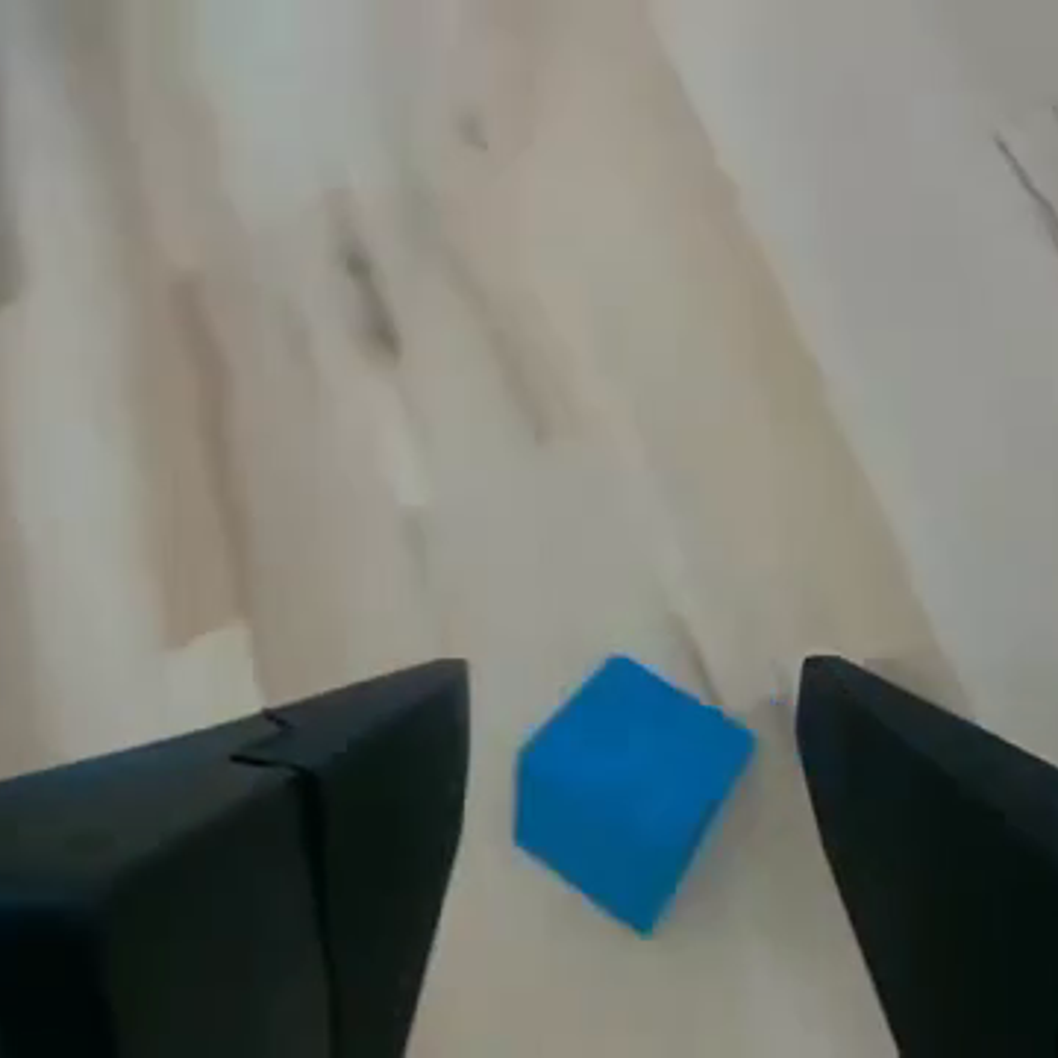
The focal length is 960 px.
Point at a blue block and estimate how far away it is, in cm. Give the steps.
Pixel: (630, 792)
Edges: (564, 880), (678, 688)
Apparent size = √((678 - 564)² + (880 - 688)²) = 223 px
Actual size ≈ 3.9 cm
Depth = focal length · actual size / apparent size = 960 · 3.9 / 223 = 16.8 cm
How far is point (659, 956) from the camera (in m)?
0.165
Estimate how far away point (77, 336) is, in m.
0.252
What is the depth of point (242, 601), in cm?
21.5
